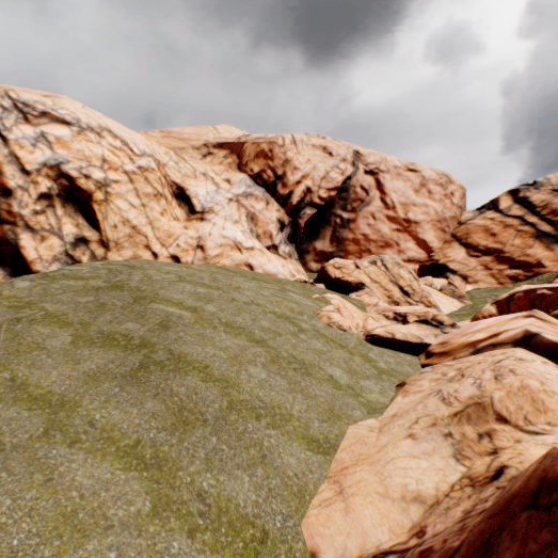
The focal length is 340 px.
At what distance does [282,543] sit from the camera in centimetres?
615

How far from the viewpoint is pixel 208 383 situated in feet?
31.3

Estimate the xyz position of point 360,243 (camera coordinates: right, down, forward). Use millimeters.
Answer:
(8782, -3736, 37894)

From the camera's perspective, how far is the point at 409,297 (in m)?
24.8

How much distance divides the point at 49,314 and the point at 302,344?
996cm

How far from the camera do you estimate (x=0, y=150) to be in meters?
17.7

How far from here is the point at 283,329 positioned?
1424 centimetres

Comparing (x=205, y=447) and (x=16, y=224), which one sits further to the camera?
(x=16, y=224)

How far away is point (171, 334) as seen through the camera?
38.4 feet

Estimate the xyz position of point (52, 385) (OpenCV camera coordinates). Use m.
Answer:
(-6.23, 2.95, 9.00)

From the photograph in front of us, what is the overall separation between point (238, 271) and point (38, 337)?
14.3m

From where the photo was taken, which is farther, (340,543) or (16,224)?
(16,224)

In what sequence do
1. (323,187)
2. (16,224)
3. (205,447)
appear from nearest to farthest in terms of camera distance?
(205,447) < (16,224) < (323,187)

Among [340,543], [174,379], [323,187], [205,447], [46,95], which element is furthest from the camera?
[323,187]

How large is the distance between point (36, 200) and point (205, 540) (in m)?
19.1

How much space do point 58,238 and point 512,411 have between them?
21138mm

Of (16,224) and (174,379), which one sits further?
(16,224)

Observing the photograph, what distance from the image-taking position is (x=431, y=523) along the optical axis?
18.4 ft

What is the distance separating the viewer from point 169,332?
11.8 metres

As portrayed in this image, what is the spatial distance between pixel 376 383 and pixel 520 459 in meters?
6.00

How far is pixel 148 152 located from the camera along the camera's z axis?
83.1 ft

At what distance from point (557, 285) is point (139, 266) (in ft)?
71.1

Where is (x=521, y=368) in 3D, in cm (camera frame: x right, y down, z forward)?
(616, 231, 883)
